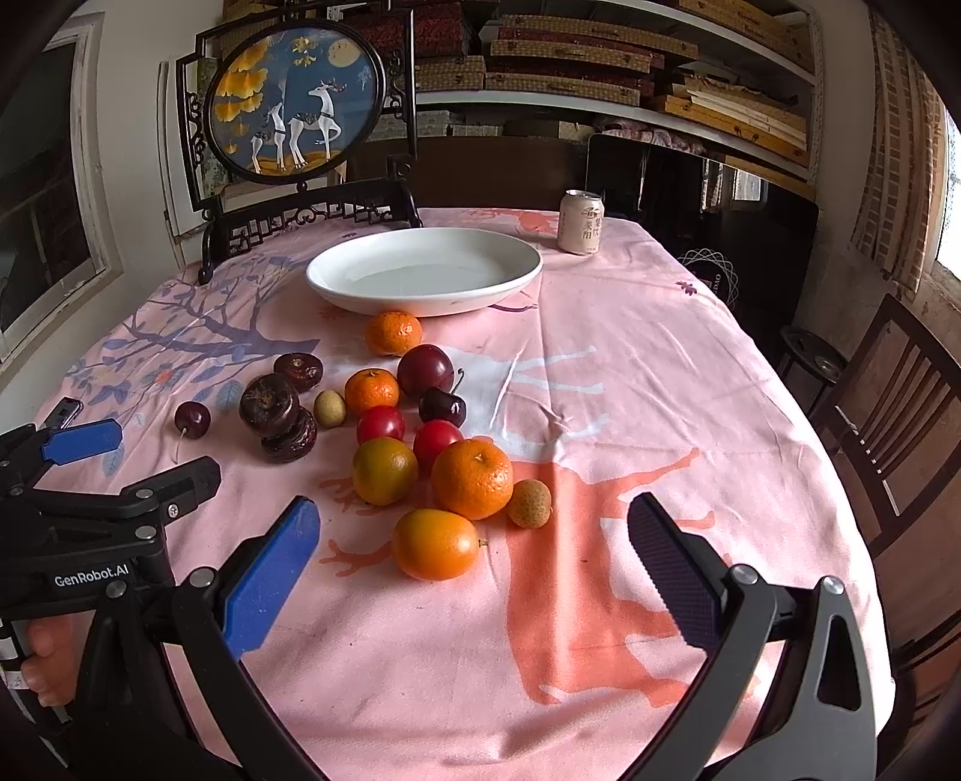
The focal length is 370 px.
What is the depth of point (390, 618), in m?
0.146
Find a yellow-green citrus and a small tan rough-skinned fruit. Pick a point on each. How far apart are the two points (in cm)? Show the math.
Yellow-green citrus: at (384, 471), depth ≈ 18.1 cm
Small tan rough-skinned fruit: at (529, 503), depth ≈ 17.7 cm
Offset across the image ≈ 7.4 cm
Depth offset = 18.1 - 17.7 = 0.4 cm
Distance = √(offset across the image² + depth offset²) = √(7.4² + 0.4²) = 7.4 cm
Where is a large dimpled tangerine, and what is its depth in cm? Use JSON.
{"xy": [472, 487], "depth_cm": 16.6}
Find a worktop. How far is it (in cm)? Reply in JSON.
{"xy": [631, 373], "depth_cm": 28.7}
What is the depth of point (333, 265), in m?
0.401
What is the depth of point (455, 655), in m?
0.134
